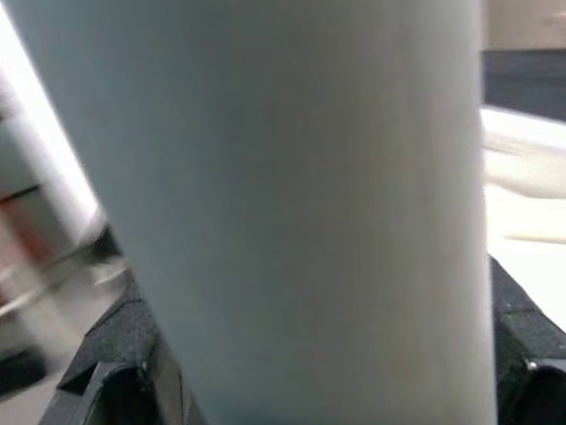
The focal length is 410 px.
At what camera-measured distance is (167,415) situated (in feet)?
0.220

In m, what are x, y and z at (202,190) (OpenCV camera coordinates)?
(-0.009, -0.003, 0.046)

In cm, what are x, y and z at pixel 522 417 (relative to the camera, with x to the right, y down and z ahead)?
(3.7, 3.1, 6.5)

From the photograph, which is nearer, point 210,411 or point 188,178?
point 188,178

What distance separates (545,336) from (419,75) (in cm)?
4.8

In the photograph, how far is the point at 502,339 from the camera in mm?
65

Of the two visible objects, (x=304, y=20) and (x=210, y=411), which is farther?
(x=210, y=411)

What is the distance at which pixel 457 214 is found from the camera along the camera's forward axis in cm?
5.2

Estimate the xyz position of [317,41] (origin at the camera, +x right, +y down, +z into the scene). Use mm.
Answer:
(3, -17, 39)

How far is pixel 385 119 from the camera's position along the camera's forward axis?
0.043 metres

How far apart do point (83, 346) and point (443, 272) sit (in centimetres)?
5.6

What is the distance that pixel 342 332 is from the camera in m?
0.054

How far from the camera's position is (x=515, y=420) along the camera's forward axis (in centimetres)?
6.5

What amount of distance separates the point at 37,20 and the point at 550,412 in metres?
0.085

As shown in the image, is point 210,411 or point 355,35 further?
point 210,411

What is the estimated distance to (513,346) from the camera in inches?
2.50

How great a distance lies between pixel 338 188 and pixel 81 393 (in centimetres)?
4.9

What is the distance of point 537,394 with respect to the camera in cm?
6.3

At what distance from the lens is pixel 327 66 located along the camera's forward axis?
4.0 centimetres

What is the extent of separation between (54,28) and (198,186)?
0.073ft
